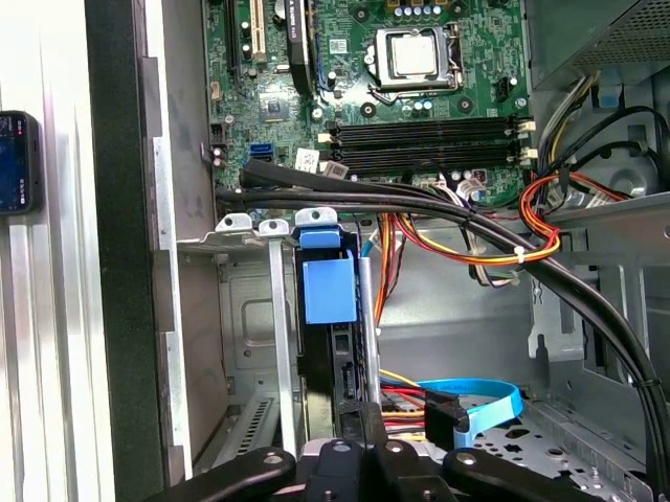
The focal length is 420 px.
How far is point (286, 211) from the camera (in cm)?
31.0
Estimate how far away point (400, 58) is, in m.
0.314
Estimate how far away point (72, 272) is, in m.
0.327
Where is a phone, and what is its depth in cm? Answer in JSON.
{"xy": [19, 130], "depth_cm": 31.4}
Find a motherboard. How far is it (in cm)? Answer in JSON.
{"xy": [389, 89], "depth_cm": 31.6}
